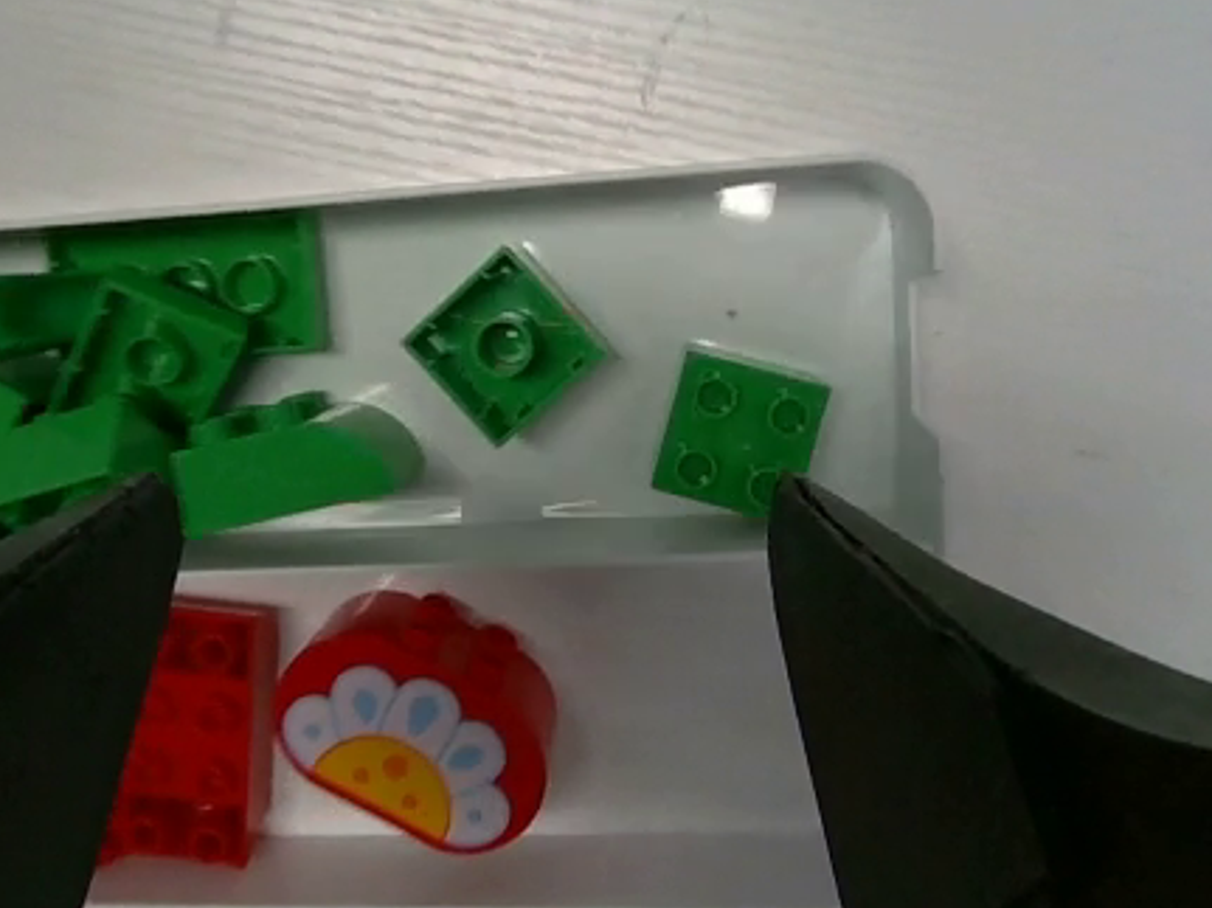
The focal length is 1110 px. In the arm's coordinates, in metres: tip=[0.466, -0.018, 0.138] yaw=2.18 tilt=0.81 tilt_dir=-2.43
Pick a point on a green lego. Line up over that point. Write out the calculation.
Green lego: pixel (501, 344)
Spot straight below the gripper: (532, 420)
Gap right in the picture ≈ -0.007 m
Gap up in the picture ≈ 0.017 m
Picture right, in the arm's axes = (cos(yaw), sin(yaw)) = (cos(2.18), sin(2.18)) = (-0.572, 0.820)
Picture up, in the arm's axes = (-sin(yaw), cos(yaw)) = (-0.820, -0.572)
Move = gap right × picture right + gap up × picture up = -0.007 × (-0.572, 0.820) + 0.017 × (-0.820, -0.572) = (-0.010, -0.015) m
Goal = tip + move = (0.466, -0.018) + (-0.010, -0.015) = (0.456, -0.033) m
Distance to move = √((-0.010)² + (-0.015)²) = 0.018 m
Lined up before moving (within 0.02 m)? 0.018 < 0.02, so yes
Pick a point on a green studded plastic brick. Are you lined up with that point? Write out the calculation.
Green studded plastic brick: pixel (746, 417)
Spot straight below the gripper: (532, 420)
Gap right in the picture ≈ 0.047 m
Gap up in the picture ≈ 0.001 m
Picture right, in the arm's axes = (cos(yaw), sin(yaw)) = (cos(2.18), sin(2.18)) = (-0.572, 0.820)
Picture up, in the arm's axes = (-sin(yaw), cos(yaw)) = (-0.820, -0.572)
Move = gap right × picture right + gap up × picture up = 0.047 × (-0.572, 0.820) + 0.001 × (-0.820, -0.572) = (-0.028, 0.038) m
Goal = tip + move = (0.466, -0.018) + (-0.028, 0.038) = (0.438, 0.020) m
Distance to move = √((-0.028)² + 0.038²) = 0.047 m
Lined up (within 0.02 m)? 0.047 ≥ 0.02, so no
